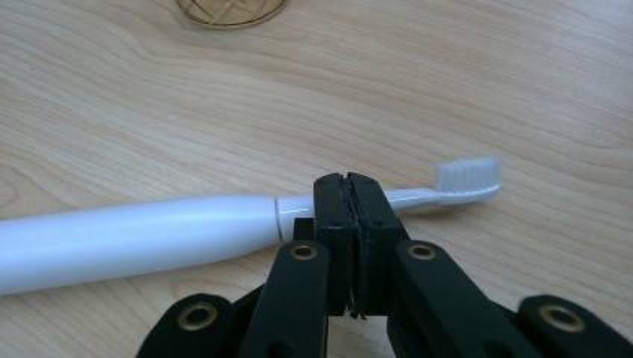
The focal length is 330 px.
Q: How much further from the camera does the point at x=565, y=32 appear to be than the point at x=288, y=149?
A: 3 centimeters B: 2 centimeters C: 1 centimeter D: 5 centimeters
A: A: 3 centimeters
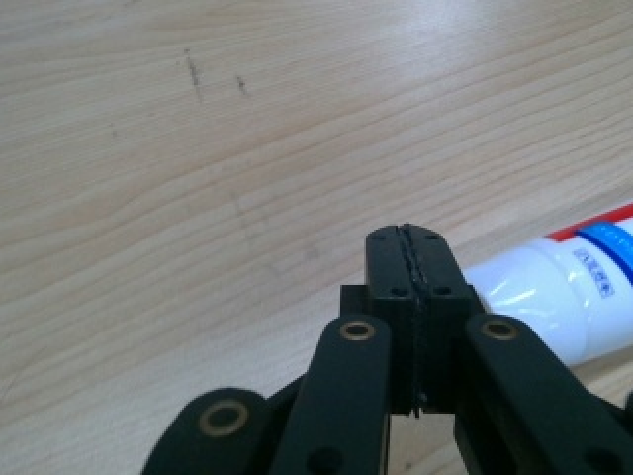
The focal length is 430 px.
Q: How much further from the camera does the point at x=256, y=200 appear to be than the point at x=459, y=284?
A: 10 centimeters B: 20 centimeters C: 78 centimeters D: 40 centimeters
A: A: 10 centimeters
